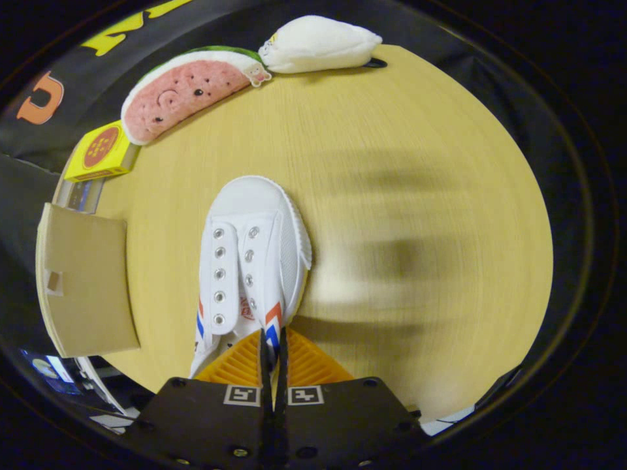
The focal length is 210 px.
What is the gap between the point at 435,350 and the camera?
14.4 centimetres

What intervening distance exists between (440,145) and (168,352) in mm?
468

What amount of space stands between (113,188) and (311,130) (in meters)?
0.455

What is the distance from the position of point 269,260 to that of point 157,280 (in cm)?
20.6

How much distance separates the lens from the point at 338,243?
0.185 m

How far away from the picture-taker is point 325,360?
96 mm

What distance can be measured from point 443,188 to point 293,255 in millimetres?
162

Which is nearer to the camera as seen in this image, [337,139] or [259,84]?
[337,139]

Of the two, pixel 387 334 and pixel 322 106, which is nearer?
pixel 387 334

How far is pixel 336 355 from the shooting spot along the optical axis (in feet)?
0.538

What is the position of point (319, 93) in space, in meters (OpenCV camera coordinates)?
(0.019, -0.228, 0.232)

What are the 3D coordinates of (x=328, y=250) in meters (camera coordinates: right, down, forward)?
(0.013, 0.015, 0.185)

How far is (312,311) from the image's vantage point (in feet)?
0.581

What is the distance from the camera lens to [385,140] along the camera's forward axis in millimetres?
198

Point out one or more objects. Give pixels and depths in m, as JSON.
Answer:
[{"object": "pale wooden table", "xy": [411, 163], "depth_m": 0.186}]

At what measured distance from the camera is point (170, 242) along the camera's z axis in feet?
0.751

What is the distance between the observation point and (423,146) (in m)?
0.187

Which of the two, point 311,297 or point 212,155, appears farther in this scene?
point 212,155
